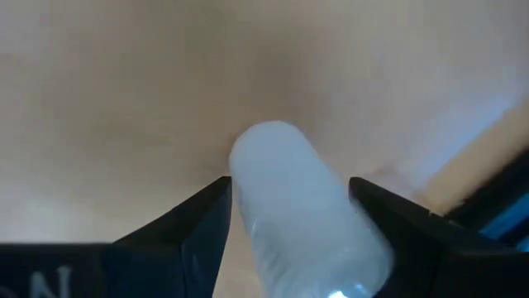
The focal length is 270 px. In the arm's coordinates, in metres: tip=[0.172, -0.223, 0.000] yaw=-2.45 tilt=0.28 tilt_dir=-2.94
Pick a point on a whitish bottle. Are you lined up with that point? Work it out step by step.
Whitish bottle: pixel (288, 206)
Where the gripper would land: (292, 193)
Gap right in the picture ≈ -0.008 m
Gap up in the picture ≈ 0.011 m, after correcting for the viewing angle (in raw pixels, the point is below the landing spot)
Picture right, in the arm's axes = (cos(yaw), sin(yaw)) = (cos(-2.45), sin(-2.45)) = (-0.770, -0.638)
Picture up, in the arm's axes = (-sin(yaw), cos(yaw)) = (0.638, -0.770)
Move = gap right × picture right + gap up × picture up = -0.008 × (-0.770, -0.638) + 0.011 × (0.638, -0.770) = (0.013, -0.003) m
New position = tip + move = (0.172, -0.223) + (0.013, -0.003) = (0.185, -0.226) m
Distance to move = √(0.013² + (-0.003)²) = 0.013 m
Lined up (within 0.02 m)? 0.013 < 0.02, so yes
